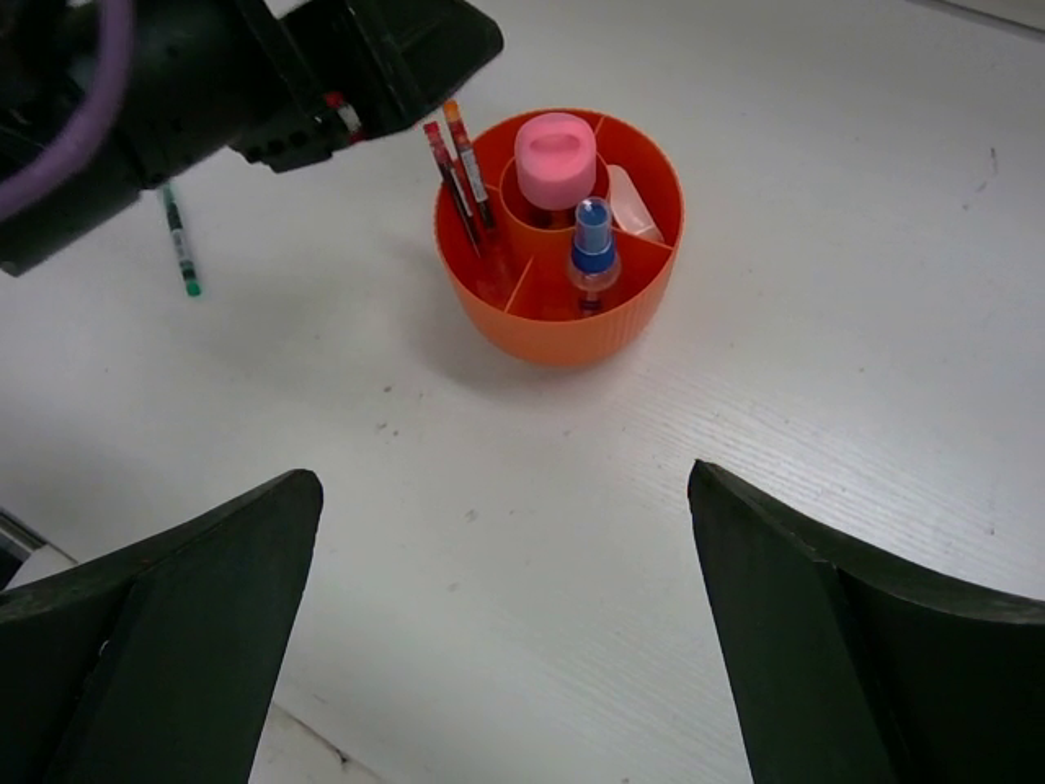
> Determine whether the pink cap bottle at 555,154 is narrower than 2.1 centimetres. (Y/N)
N
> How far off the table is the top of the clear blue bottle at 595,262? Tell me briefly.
Its top is 15.8 centimetres up.
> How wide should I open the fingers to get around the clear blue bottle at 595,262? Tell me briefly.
2.4 centimetres wide.
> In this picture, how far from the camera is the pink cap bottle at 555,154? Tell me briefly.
About 32.1 centimetres from the camera.
